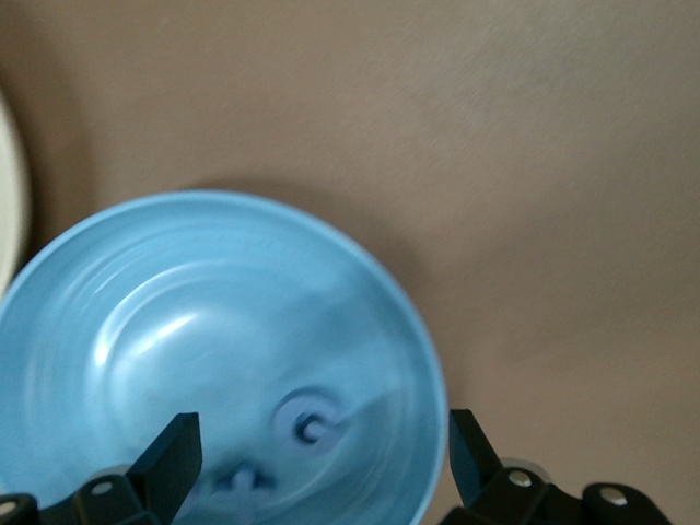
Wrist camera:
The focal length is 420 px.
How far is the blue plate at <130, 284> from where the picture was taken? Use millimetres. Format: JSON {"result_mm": 190}
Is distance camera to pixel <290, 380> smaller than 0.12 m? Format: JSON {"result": false}
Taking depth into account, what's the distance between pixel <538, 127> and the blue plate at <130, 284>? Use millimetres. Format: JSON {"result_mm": 194}
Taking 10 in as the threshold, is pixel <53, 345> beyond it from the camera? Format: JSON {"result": false}
